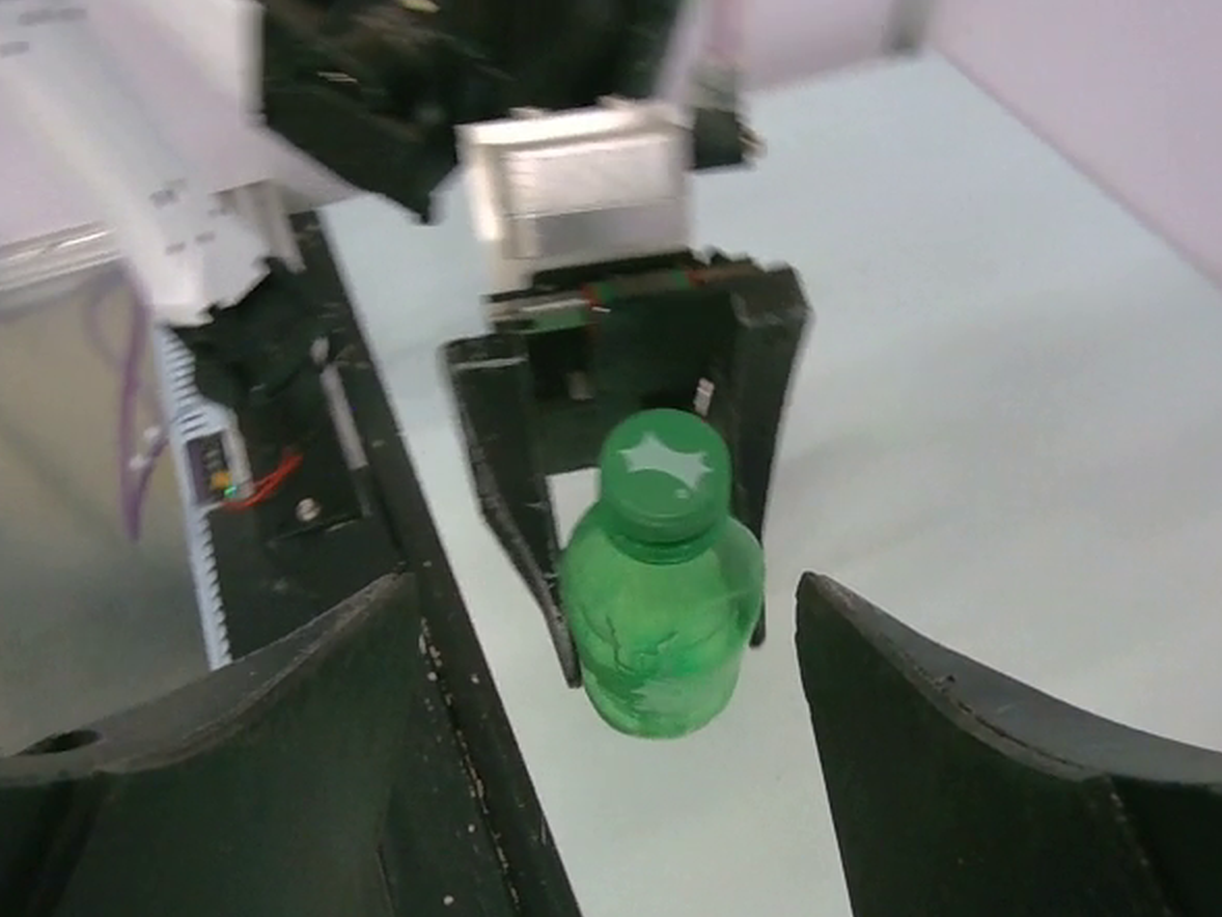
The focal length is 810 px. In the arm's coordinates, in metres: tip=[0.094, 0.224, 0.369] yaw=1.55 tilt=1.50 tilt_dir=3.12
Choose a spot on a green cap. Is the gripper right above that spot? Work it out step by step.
Green cap: at (664, 469)
Where the gripper would land: (606, 901)
Gap right in the picture ≈ 0.012 m
Gap up in the picture ≈ 0.033 m
Picture right, in the arm's axes = (cos(yaw), sin(yaw)) = (cos(1.55), sin(1.55)) = (0.021, 1.000)
Picture up, in the arm's axes = (-sin(yaw), cos(yaw)) = (-1.000, 0.021)
Move = gap right × picture right + gap up × picture up = 0.012 × (0.021, 1.000) + 0.033 × (-1.000, 0.021) = (-0.033, 0.013) m
Goal = tip + move = (0.094, 0.224) + (-0.033, 0.013) = (0.061, 0.237) m
Length of the move = √((-0.033)² + 0.013²) = 0.035 m
Lined up (within 0.02 m)? 0.035 ≥ 0.02, so no
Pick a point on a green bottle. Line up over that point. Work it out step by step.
Green bottle: at (658, 563)
Where the gripper would land: (606, 901)
Gap right in the picture ≈ 0.012 m
Gap up in the picture ≈ 0.025 m
Picture right, in the arm's axes = (cos(yaw), sin(yaw)) = (cos(1.55), sin(1.55)) = (0.021, 1.000)
Picture up, in the arm's axes = (-sin(yaw), cos(yaw)) = (-1.000, 0.021)
Move = gap right × picture right + gap up × picture up = 0.012 × (0.021, 1.000) + 0.025 × (-1.000, 0.021) = (-0.025, 0.013) m
Goal = tip + move = (0.094, 0.224) + (-0.025, 0.013) = (0.069, 0.237) m
Length of the move = √((-0.025)² + 0.013²) = 0.028 m
Lined up before moving (within 0.02 m)? 0.028 ≥ 0.02, so no
